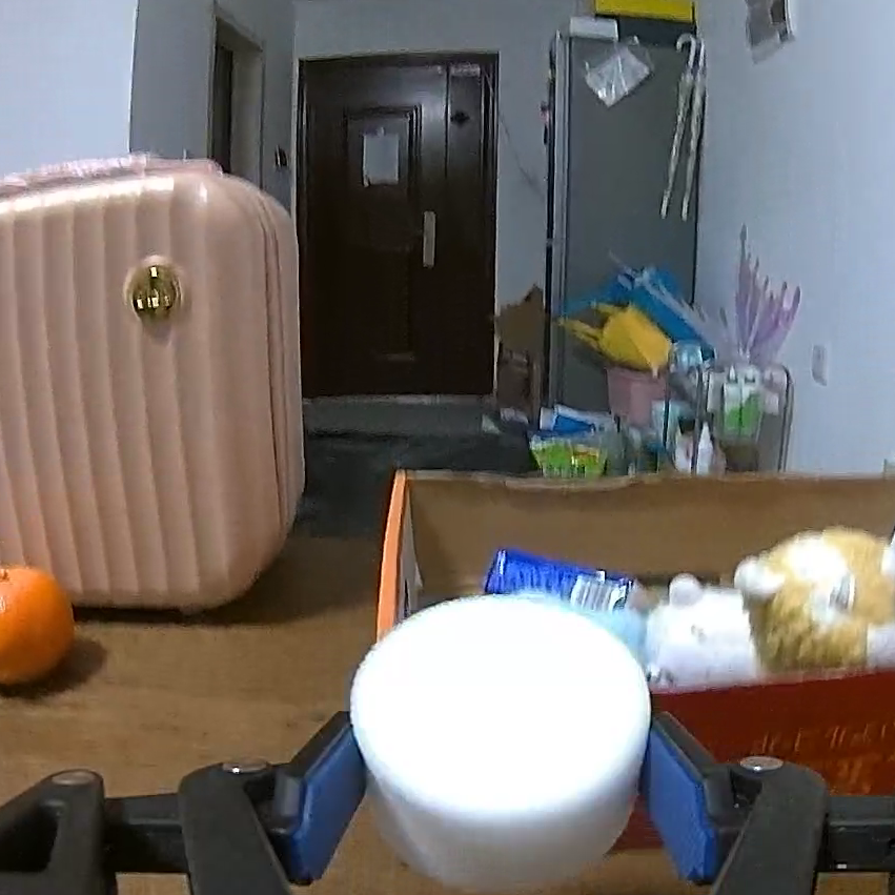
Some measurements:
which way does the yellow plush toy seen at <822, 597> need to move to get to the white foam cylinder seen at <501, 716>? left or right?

left

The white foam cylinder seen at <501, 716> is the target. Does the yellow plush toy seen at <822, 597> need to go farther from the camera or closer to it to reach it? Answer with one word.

closer

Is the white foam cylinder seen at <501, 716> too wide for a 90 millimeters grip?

no

